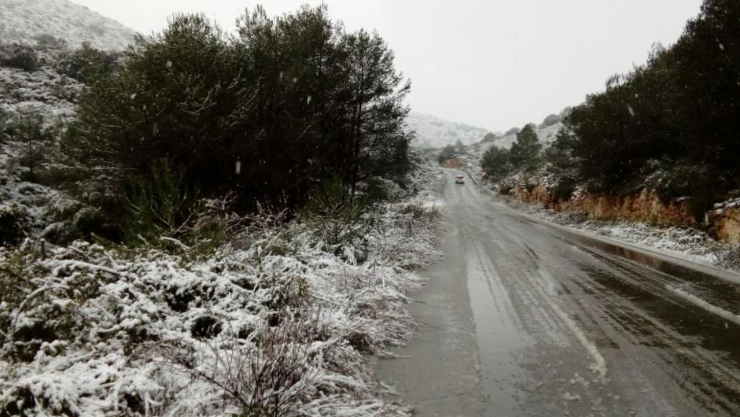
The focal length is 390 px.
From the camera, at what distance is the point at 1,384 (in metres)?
2.65

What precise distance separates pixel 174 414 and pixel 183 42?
12.6m

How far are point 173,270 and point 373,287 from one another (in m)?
3.26

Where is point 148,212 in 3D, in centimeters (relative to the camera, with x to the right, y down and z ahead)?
(-432, 7, 771)

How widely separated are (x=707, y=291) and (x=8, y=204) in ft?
72.1

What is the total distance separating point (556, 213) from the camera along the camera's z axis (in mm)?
26342

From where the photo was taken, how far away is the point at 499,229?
59.4 ft

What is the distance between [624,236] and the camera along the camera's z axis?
16.5 m

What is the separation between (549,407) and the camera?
12.0 ft

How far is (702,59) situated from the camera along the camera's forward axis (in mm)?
13583

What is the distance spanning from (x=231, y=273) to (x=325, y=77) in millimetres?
14211

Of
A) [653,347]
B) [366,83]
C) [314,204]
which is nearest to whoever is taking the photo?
[653,347]

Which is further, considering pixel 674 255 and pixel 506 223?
pixel 506 223

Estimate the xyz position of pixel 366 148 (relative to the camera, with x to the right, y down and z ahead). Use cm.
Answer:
(-17, -309, 2033)

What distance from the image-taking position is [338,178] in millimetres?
11496

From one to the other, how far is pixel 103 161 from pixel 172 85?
3161 millimetres

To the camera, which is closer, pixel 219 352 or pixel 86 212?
pixel 219 352

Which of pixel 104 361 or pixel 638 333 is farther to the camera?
pixel 638 333

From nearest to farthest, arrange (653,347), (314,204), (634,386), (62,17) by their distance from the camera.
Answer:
(634,386), (653,347), (314,204), (62,17)

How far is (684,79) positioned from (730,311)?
11.5m

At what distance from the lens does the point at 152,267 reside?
4762 mm

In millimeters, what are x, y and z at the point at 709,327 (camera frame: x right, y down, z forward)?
(4810, 1688, 5521)

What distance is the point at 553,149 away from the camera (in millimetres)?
39066
